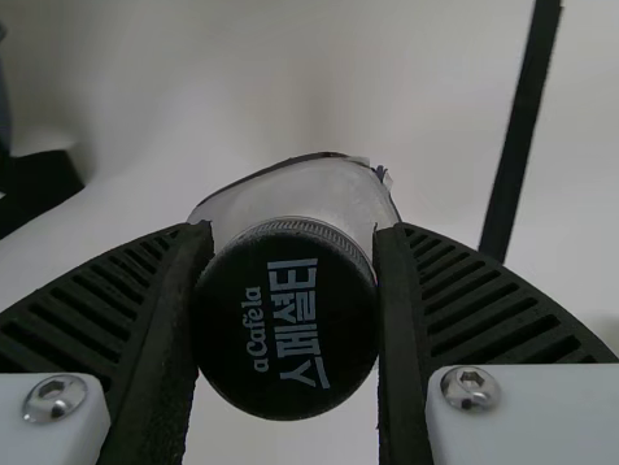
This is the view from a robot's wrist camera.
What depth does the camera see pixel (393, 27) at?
0.337 m
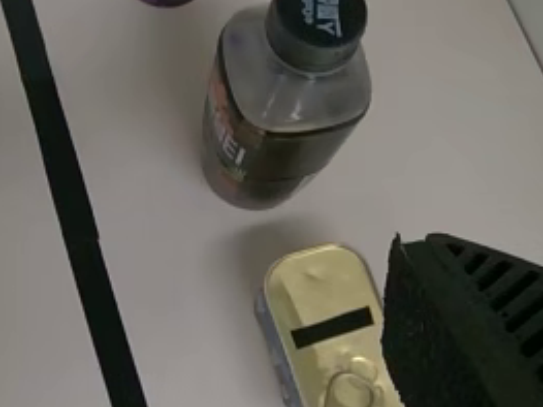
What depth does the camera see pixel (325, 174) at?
0.490 m
